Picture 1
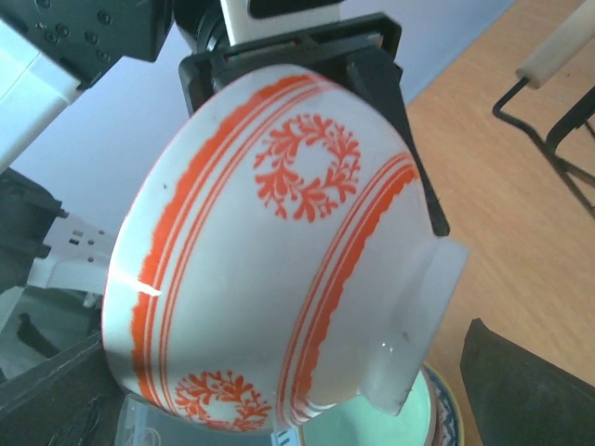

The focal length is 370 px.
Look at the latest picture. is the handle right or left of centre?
Right

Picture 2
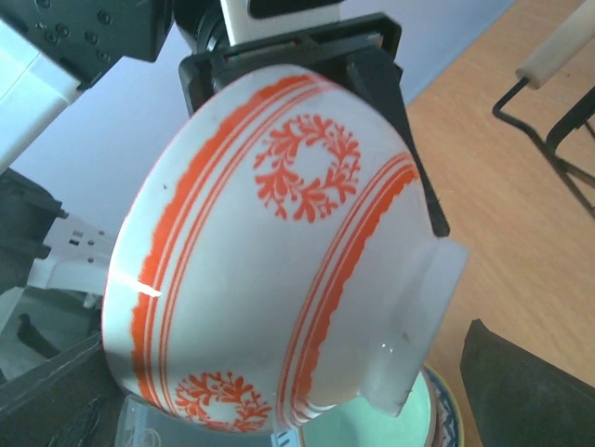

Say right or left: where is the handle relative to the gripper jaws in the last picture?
Right

